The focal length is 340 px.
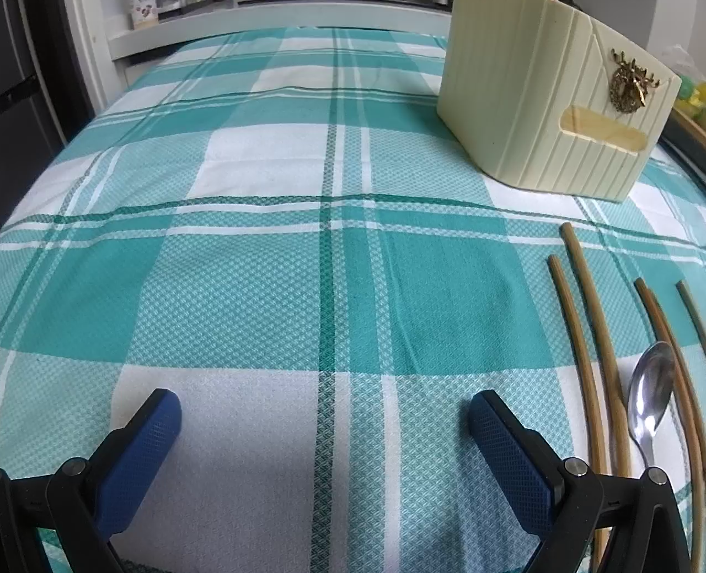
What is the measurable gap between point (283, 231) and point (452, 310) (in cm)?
8.3

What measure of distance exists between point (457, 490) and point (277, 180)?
0.169m

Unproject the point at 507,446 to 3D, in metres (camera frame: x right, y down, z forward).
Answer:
(0.044, 0.044, 0.081)

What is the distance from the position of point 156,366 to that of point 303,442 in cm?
6.2

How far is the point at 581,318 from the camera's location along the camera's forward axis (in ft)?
0.450

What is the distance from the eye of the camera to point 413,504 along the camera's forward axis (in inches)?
3.51

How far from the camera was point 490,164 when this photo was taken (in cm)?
19.6

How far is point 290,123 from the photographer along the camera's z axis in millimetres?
225

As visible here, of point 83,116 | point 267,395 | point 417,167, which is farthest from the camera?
point 83,116

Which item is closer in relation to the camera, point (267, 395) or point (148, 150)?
point (267, 395)

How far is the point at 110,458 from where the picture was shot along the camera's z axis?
0.060m

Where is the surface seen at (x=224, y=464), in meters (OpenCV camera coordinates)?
(-0.040, 0.056, 0.092)

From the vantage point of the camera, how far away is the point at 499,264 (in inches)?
6.01

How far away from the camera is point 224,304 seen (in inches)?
5.08

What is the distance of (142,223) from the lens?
154 mm

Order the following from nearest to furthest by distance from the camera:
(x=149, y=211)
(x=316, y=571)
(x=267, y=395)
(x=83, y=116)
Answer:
1. (x=316, y=571)
2. (x=267, y=395)
3. (x=149, y=211)
4. (x=83, y=116)

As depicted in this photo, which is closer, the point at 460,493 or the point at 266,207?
the point at 460,493

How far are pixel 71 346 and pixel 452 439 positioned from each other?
15.7cm

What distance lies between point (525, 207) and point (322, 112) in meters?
0.162

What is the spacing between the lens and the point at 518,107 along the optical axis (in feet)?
0.518

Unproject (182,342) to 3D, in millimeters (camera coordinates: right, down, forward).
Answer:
(-64, 21, 117)

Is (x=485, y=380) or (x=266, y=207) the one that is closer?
(x=485, y=380)

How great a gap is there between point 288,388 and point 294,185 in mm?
112
